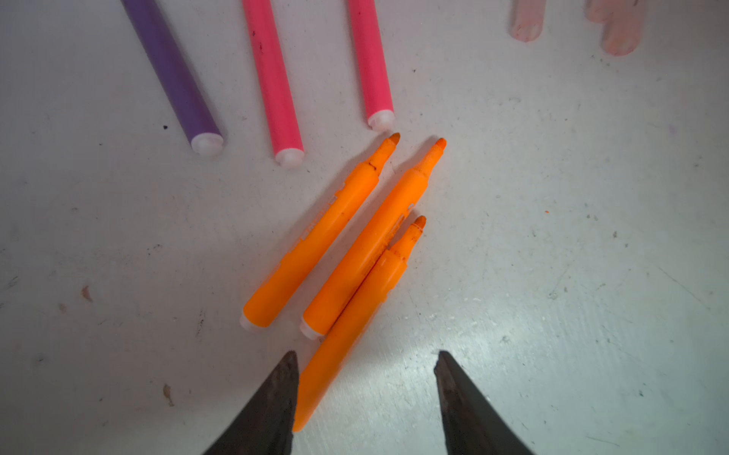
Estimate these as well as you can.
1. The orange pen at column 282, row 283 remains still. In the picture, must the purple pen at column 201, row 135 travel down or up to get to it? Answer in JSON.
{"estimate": "down"}
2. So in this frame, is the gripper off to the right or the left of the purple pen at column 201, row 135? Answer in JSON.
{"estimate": "right"}
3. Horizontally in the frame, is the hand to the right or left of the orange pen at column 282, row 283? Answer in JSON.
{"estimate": "right"}
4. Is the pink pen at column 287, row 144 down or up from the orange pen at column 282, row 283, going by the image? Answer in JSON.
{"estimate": "up"}
